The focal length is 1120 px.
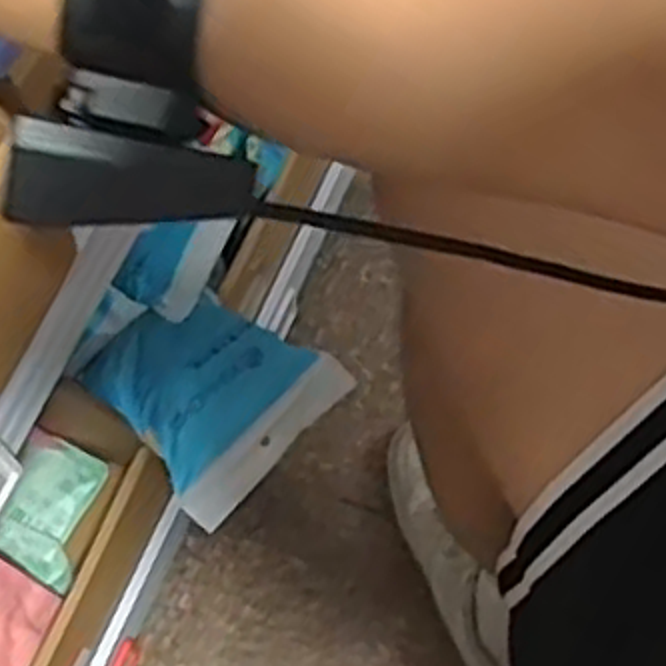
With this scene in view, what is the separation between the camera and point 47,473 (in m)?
0.816

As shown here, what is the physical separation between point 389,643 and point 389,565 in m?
0.067

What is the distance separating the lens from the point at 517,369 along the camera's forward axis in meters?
0.517

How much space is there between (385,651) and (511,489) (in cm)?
42.3

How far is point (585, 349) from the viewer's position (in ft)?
1.600

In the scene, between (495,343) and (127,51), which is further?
(495,343)

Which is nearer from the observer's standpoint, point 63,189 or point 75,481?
point 63,189

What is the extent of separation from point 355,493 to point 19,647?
365 millimetres

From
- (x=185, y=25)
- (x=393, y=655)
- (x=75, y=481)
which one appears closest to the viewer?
(x=185, y=25)

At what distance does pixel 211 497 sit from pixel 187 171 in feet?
1.401

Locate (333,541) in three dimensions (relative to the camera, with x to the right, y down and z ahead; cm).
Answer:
(0.0, 18.1, 97.6)

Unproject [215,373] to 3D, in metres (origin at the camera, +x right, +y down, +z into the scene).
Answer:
(-0.078, 0.026, 0.738)

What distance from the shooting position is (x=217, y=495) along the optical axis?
2.328 feet

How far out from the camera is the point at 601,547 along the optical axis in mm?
497

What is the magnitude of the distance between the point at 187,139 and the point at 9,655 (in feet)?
1.658

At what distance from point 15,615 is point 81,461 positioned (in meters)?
0.135

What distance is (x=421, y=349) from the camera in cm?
58.1

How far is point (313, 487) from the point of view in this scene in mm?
1000

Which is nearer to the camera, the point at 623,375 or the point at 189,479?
the point at 623,375

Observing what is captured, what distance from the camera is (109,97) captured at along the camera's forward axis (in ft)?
0.986

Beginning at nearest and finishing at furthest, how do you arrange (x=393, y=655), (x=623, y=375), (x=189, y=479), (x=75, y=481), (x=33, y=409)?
(x=623, y=375) → (x=33, y=409) → (x=189, y=479) → (x=75, y=481) → (x=393, y=655)

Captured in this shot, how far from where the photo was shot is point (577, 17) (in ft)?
0.934

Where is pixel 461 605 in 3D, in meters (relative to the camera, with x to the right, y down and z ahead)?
(0.095, 0.203, 0.844)
